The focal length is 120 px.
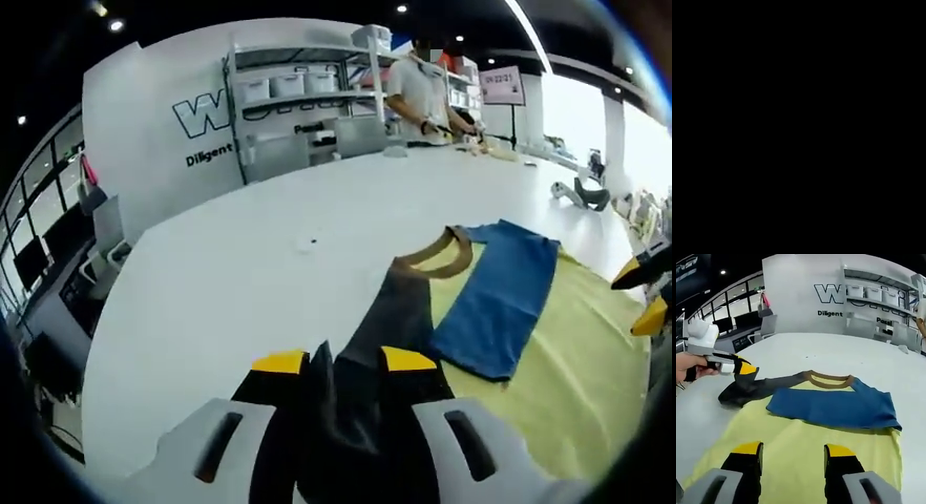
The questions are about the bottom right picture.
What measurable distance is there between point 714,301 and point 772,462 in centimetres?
554.3

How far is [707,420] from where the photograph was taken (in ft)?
0.723

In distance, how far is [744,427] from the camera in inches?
8.19

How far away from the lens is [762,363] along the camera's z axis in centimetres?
48.8

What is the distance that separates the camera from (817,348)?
2.003ft

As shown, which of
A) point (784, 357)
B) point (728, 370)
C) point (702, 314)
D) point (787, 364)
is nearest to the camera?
point (728, 370)

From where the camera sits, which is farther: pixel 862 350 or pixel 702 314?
pixel 702 314

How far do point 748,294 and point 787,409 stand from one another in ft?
13.565

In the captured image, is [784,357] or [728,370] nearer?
[728,370]

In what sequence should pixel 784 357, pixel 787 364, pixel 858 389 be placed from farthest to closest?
pixel 784 357
pixel 787 364
pixel 858 389

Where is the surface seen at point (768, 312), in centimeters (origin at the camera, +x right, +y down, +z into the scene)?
(-65.7, -145.2, 224.9)

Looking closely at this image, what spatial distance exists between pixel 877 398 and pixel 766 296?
290.5 cm

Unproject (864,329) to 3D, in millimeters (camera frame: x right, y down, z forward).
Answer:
(991, -778, 1572)

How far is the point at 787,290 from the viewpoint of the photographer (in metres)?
2.139

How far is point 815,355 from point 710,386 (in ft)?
1.471

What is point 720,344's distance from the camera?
1.896 meters

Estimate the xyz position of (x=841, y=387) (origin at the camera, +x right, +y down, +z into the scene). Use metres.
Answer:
(0.106, 0.022, 0.303)

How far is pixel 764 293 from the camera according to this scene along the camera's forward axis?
2.053m

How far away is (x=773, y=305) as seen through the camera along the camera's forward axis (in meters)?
2.366

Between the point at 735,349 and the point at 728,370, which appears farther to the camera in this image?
the point at 735,349

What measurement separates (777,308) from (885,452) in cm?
294.7

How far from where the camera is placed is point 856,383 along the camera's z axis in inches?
12.18

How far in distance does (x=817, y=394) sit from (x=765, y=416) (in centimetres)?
12.8
